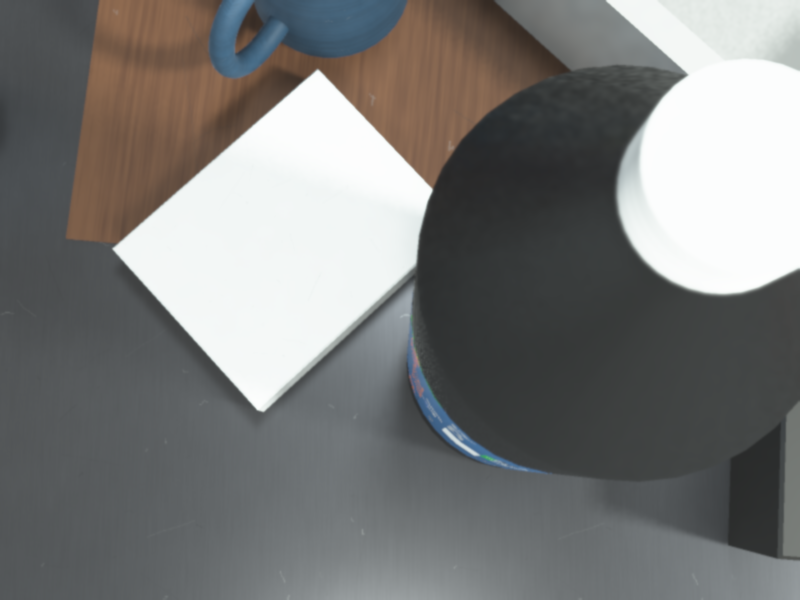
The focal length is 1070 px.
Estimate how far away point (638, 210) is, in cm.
14.9
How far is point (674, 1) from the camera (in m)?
0.472
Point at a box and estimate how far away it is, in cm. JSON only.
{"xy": [284, 240], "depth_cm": 43.9}
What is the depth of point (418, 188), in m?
0.442
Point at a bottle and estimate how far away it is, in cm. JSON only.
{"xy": [615, 274], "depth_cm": 17.0}
